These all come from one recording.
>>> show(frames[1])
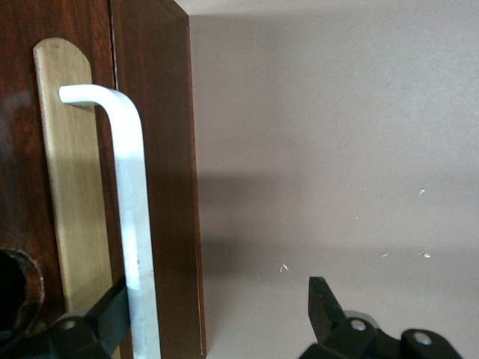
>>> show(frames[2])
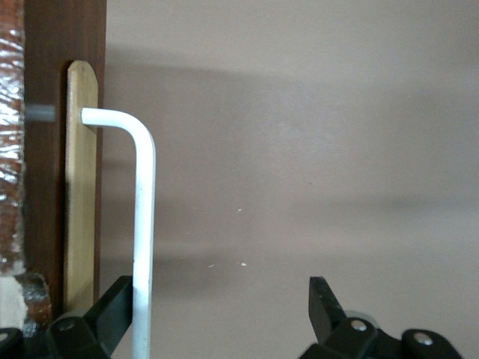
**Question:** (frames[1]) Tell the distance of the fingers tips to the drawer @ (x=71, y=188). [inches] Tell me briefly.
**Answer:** The fingertips are 3.8in from the drawer @ (x=71, y=188).

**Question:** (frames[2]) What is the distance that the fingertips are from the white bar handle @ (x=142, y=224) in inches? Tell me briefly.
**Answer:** 2.6in.

